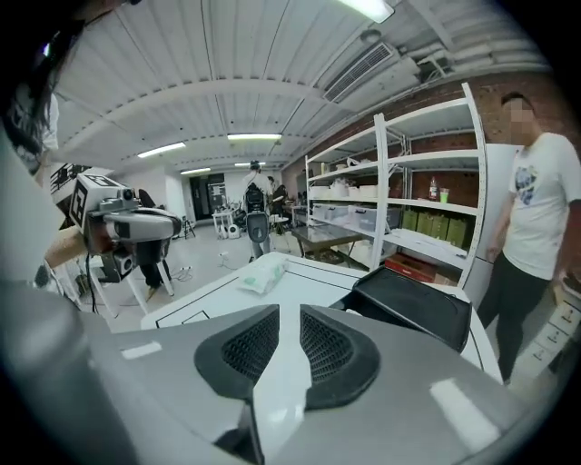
Tell me the distance from the camera to the pack @ [263, 273]. Answer in a sentence.
Answer:
From the viewpoint of this photo, the pack @ [263, 273] is 41cm away.
Which is farther from the spot the photo was taken from, the spot at [403, 177] or the spot at [371, 180]? Answer in a sentence.
Answer:
From the camera's viewpoint, the farther of the spot at [403, 177] and the spot at [371, 180] is the spot at [371, 180].
Give me the direct distance from the pack @ [263, 273] to the spot at [214, 170]. Answer in a sentence.
Answer:
Measured point to point, the pack @ [263, 273] and the spot at [214, 170] are 632cm apart.
Estimate depth: the spot at [374, 194]. Tell me briefly.
Answer:
Measured from the camera, the spot at [374, 194] is 151cm away.
depth from camera for the spot at [286, 309]
Use a full sentence.
Answer:
The distance from the camera to the spot at [286, 309] comes out to 33cm.
The spot at [310, 287] is how far from the camera? Answer in a sentence.
Answer:
The estimated depth of the spot at [310, 287] from the camera is 42cm.
Tell me: the spot at [214, 170] or the spot at [350, 190], which is nearer the camera? Answer in a sentence.
Answer:
Looking at the spot at [214, 170] and the spot at [350, 190], what sits nearer the lens is the spot at [350, 190].
Now find how far the spot at [350, 190] is from the spot at [374, 194]. Answer in a sentence.
Answer:
The vector from the spot at [374, 194] to the spot at [350, 190] has a length of 45cm.
